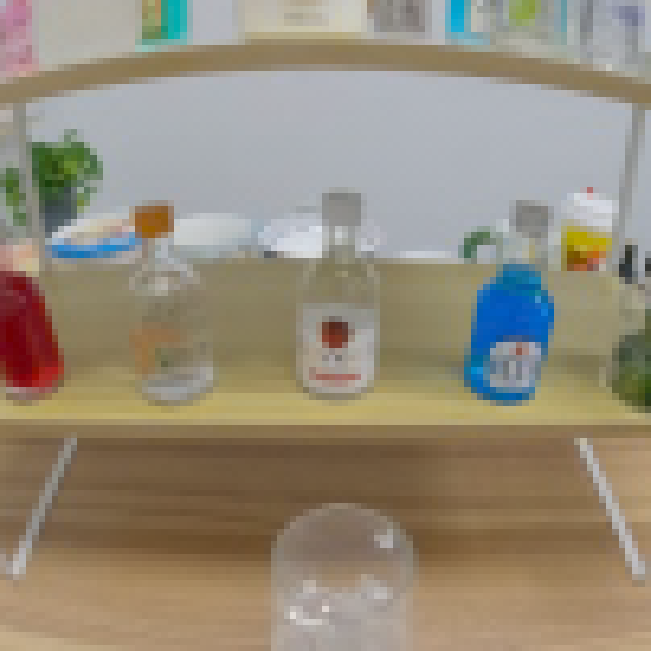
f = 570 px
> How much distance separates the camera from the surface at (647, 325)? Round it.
The camera is 26 centimetres from the surface at (647, 325).
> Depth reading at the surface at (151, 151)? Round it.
The depth is 197 centimetres.
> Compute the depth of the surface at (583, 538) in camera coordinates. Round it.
Looks like 38 centimetres.
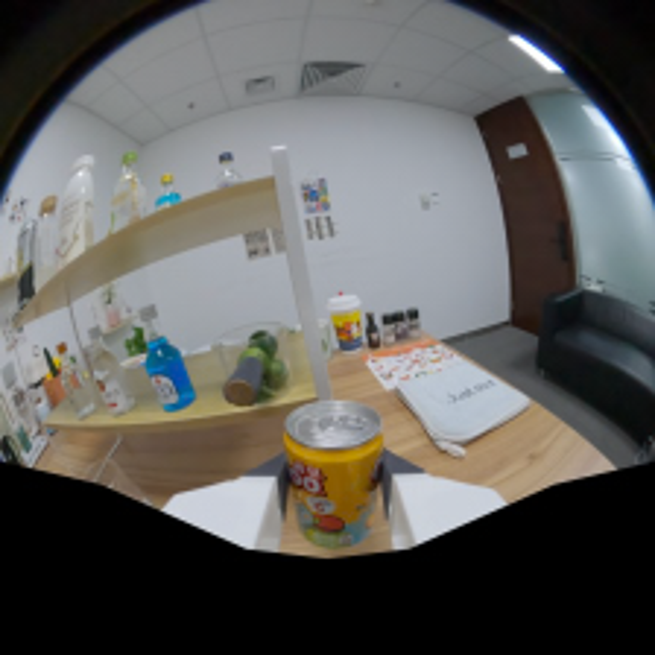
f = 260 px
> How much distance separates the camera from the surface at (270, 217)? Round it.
The camera is 26 centimetres from the surface at (270, 217).
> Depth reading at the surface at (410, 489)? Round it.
The depth is 8 centimetres.
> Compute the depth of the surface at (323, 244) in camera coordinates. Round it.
Looks like 192 centimetres.
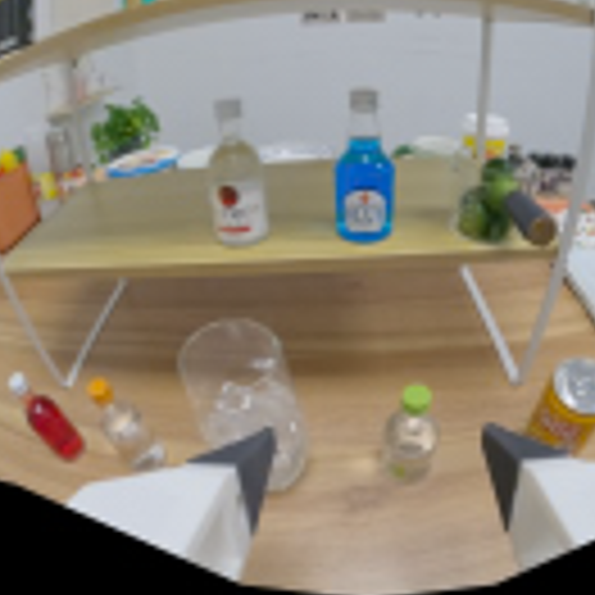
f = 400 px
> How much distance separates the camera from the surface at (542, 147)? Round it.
The camera is 185 centimetres from the surface at (542, 147).
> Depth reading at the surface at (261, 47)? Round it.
The depth is 168 centimetres.
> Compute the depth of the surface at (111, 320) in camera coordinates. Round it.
Looks like 48 centimetres.
